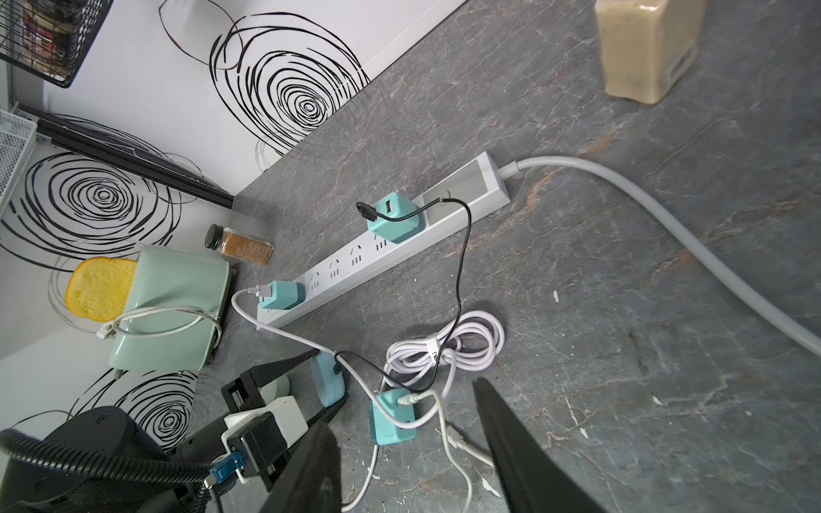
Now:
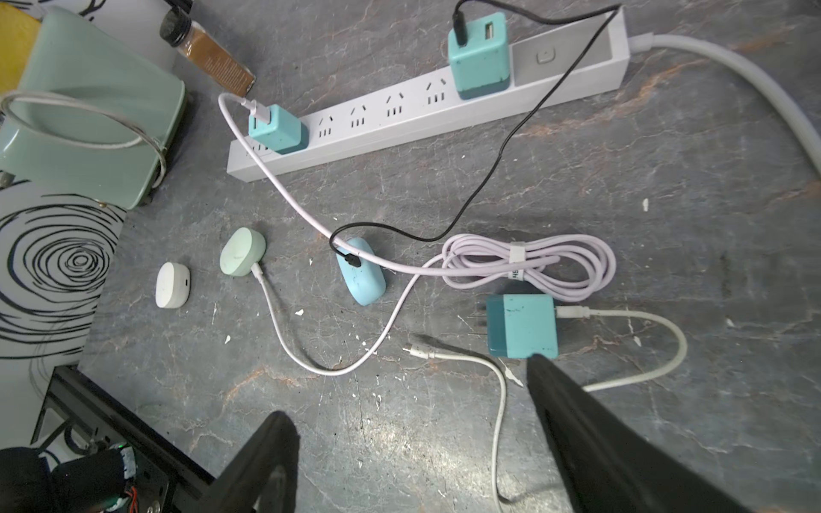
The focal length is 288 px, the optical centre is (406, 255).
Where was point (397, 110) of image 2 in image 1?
[357, 259]
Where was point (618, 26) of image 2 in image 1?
[487, 167]
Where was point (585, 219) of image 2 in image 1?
[513, 318]
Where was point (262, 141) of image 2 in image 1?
[270, 307]
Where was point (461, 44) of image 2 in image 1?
[372, 220]
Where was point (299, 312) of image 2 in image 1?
hidden
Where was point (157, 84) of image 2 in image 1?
[209, 273]
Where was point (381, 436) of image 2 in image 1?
out of view
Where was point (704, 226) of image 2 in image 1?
[611, 305]
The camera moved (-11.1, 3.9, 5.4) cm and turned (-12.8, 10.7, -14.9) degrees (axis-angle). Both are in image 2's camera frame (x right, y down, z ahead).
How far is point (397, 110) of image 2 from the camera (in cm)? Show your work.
Match in image 1: (357, 259)
Lens distortion: small, but non-square pixels can throw off triangulation
Depth ≈ 29.4 cm
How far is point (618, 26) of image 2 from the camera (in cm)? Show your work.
Match in image 1: (487, 167)
Lens distortion: small, but non-square pixels can throw off triangulation
Depth ≈ 22.4 cm
